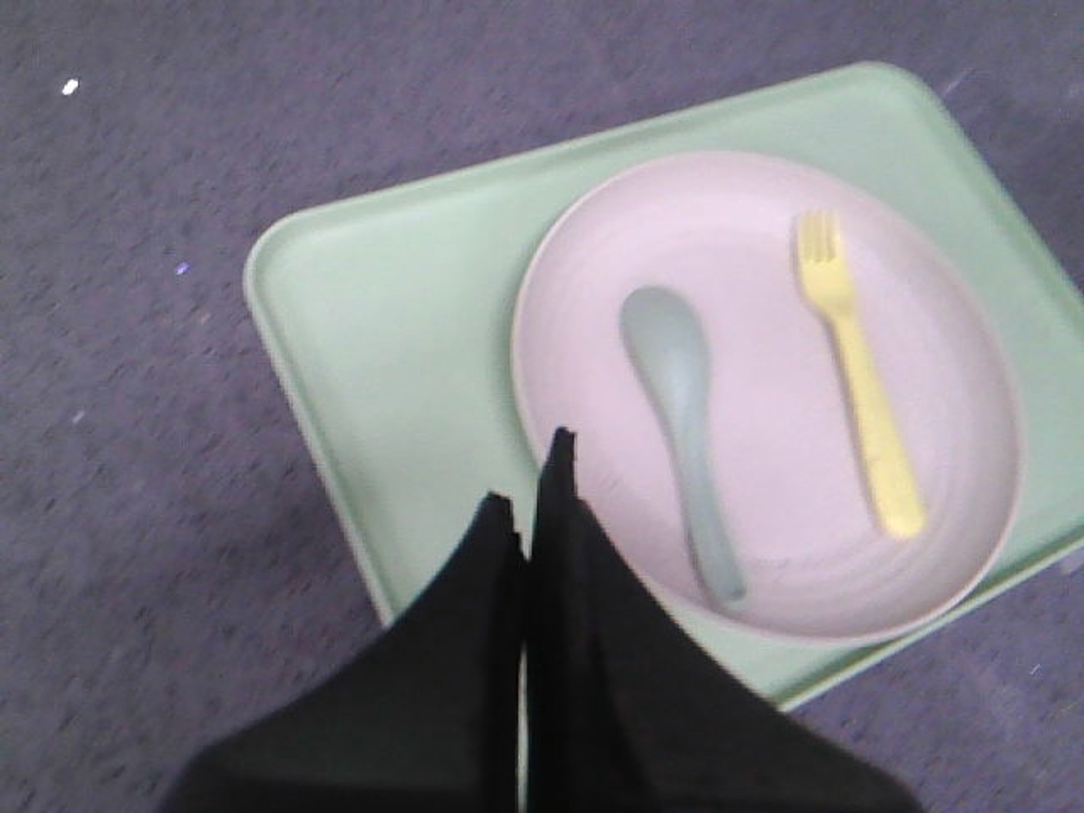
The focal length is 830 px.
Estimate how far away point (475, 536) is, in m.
0.108
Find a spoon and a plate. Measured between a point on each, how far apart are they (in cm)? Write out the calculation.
Spoon: pixel (661, 326), depth ≈ 35.5 cm
Plate: pixel (698, 224), depth ≈ 38.9 cm
Difference across the image ≈ 5.4 cm
Depth difference = 38.9 - 35.5 = 3.4 cm
Distance = √(difference across the image² + depth difference²) = √(5.4² + 3.4²) = 6.4 cm
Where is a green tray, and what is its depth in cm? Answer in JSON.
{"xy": [381, 292], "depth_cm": 35.2}
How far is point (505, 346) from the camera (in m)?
0.356
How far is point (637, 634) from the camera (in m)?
0.082
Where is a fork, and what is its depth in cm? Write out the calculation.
Position in the image: (822, 263)
Edge pixels: (807, 212), (905, 538)
Span in the image = √((905 - 807)² + (538 - 212)²) = 340 px
Actual span ≈ 15.5 cm
Distance from the camera = focal length · actual span / span in the image = 830 · 15.5 / 340 = 37.8 cm
